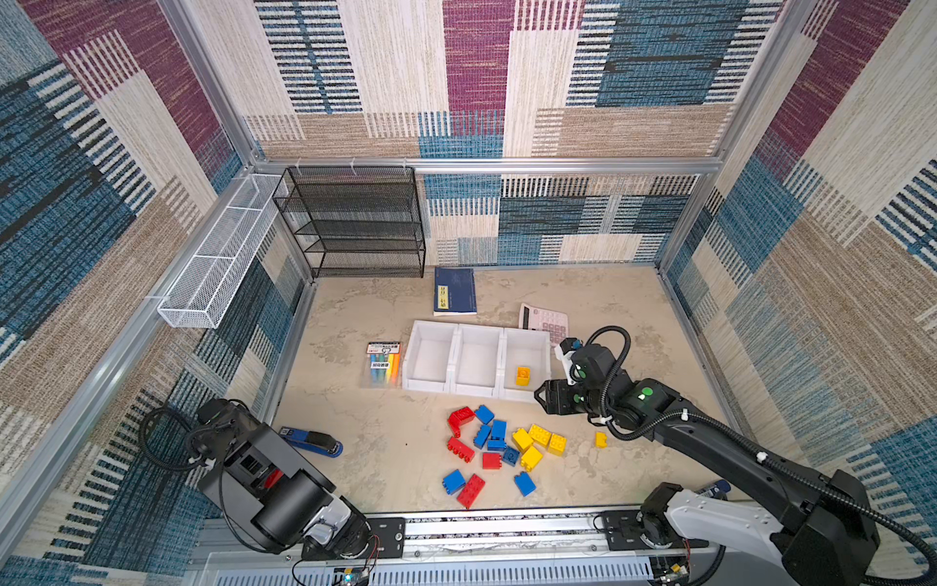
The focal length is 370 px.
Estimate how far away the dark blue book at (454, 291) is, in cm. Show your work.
Real size ≈ 12.7 cm
Opposite edges: (434, 291), (475, 291)
Size in the image = 475 - 434 = 41 px
Distance = focal length * real size / size in the image = 370 * 12.7 / 41 = 114.6 cm
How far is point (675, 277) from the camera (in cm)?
121.3
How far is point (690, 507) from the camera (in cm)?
61.2
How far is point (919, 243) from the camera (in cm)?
54.5
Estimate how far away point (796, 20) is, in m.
0.720
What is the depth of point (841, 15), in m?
0.654
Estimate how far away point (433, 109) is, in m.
0.863
